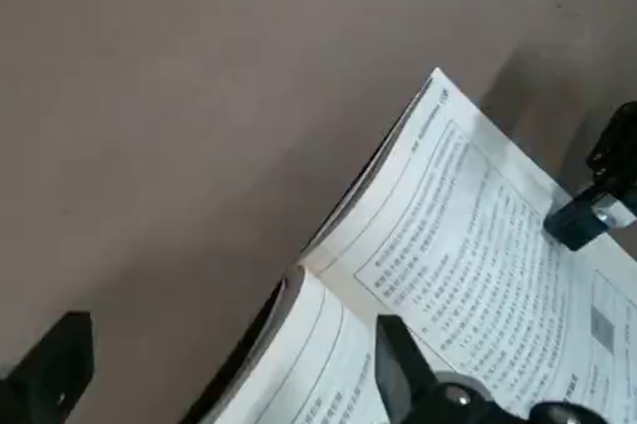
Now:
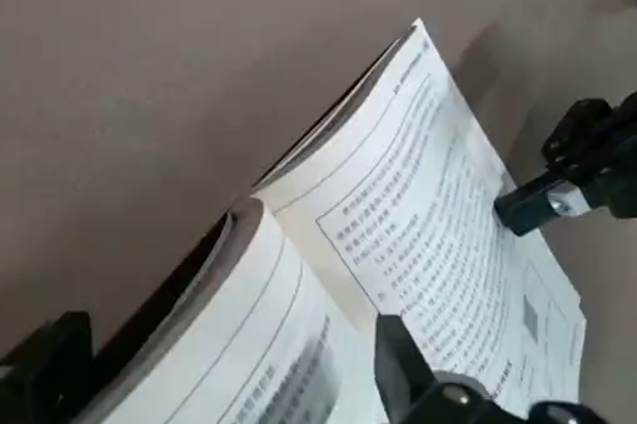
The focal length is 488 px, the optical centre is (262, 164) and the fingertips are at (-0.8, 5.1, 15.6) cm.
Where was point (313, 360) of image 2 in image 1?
[356, 389]
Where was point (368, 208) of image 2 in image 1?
[398, 257]
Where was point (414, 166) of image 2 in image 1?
[440, 212]
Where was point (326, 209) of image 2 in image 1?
[360, 265]
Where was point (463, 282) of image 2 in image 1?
[508, 306]
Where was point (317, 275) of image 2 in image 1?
[358, 317]
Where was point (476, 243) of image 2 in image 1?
[521, 267]
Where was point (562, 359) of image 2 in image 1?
out of view
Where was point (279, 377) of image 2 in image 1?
[326, 405]
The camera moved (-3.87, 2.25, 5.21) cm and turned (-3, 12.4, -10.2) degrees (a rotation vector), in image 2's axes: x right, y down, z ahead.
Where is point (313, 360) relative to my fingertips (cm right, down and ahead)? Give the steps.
Same point in image 1: (356, 389)
Lens distortion: small
Without the rotation = (356, 389) rotated by (3, -12.4, 10.2) degrees = (211, 360)
Parallax in x = 211 − 313 = -102 px
Pixels from centre = 211 − 262 = -51 px
Depth = (focal length × move right − pixels from centre × move ahead) / parallax = (488 × (-3.87) − (-51) × 5.21) / (-102) = (-1888.56 − (-265.71)) / (-102) = -1622.85 / (-102) = 15.9 cm
Right of the camera = (x − centre x) × depth / focal length = (313 − 262) × 15.9 / 488 = 1.7 cm
Down from the camera = (y − centre y) × depth / focal length = (360 − 164) × 15.9 / 488 = 6.4 cm
Offset = (right, down, depth) − fingertips = (1.7, 6.4, 15.9) − (-0.8, 5.1, 15.6) = (2.5, 1.3, 0.3) cm
Between the fingers? maybe
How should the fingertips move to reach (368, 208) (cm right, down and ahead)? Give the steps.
Same point in image 1: (398, 257)
Lens distortion: small
Without the rotation = (398, 257) rotated by (3, -12.4, 10.2) degrees = (273, 241)
Parallax in x = 273 − 368 = -95 px
Pixels from centre = 273 − 262 = 11 px
Depth = (focal length × move right − pixels from centre × move ahead) / parallax = (488 × (-3.87) − 11 × 5.21) / (-95) = (-1888.56 − 57.31) / (-95) = -1945.87 / (-95) = 20.5 cm
Right of the camera = (x − centre x) × depth / focal length = (368 − 262) × 20.5 / 488 = 4.5 cm
Down from the camera = (y − centre y) × depth / focal length = (208 − 164) × 20.5 / 488 = 1.8 cm
Offset = (right, down, depth) − fingertips = (4.5, 1.8, 20.5) − (-0.8, 5.1, 15.6) = (5.3, -3.3, 4.9) cm
Between the fingers? no
